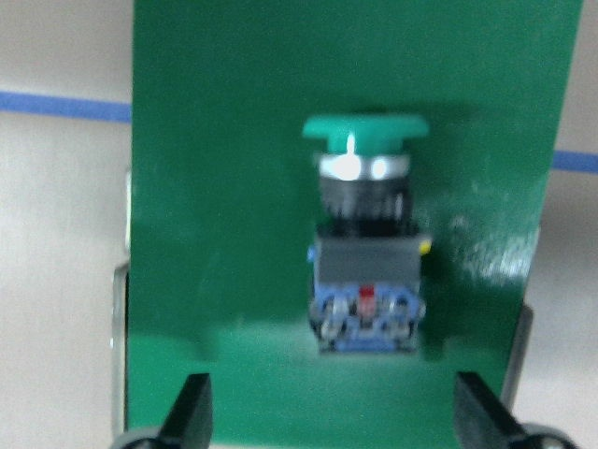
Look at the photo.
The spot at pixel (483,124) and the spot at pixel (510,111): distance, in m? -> 0.010
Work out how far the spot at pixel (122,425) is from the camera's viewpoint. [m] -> 0.175
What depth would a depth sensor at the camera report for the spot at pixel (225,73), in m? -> 0.148
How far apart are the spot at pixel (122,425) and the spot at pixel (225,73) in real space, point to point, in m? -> 0.143
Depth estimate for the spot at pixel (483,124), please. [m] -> 0.151
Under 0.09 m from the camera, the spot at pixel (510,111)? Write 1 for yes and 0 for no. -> 0
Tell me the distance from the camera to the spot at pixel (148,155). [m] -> 0.153
